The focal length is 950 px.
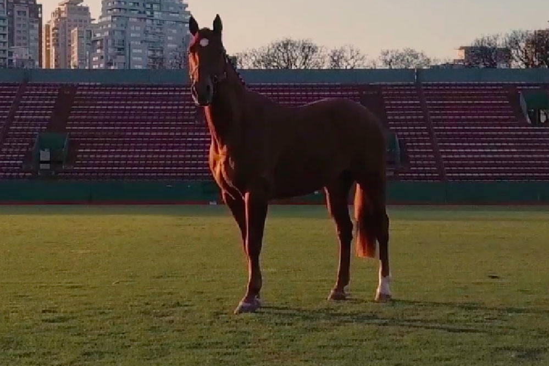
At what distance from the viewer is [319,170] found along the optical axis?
10382mm

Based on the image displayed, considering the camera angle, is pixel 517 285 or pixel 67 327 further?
pixel 517 285

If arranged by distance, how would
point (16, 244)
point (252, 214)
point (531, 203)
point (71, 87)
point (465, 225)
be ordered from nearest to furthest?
point (252, 214)
point (16, 244)
point (465, 225)
point (531, 203)
point (71, 87)

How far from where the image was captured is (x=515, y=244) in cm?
1880

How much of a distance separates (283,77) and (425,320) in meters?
47.1

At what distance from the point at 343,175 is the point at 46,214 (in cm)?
2234

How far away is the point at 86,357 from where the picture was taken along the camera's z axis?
7348 mm

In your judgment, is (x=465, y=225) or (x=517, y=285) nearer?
(x=517, y=285)

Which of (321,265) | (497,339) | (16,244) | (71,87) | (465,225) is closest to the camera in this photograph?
(497,339)

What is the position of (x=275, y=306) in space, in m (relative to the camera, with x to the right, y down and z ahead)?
(0.01, 1.29, 9.99)

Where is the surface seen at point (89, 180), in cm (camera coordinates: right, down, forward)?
(-861, -13, 4447)

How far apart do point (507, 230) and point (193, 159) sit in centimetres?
2646

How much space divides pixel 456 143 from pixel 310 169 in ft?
131

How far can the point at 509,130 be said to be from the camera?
49861mm

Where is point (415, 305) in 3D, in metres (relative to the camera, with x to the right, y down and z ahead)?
(1.50, 1.30, 10.08)

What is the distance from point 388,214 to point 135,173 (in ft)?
56.5

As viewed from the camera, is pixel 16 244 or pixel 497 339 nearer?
pixel 497 339

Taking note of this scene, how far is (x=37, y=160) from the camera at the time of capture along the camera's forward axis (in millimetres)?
47441

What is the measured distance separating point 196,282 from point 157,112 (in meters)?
41.0

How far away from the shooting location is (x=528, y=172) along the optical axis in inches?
1795

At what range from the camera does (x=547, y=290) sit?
37.1 feet

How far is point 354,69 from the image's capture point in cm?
5572

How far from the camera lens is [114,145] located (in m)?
49.3
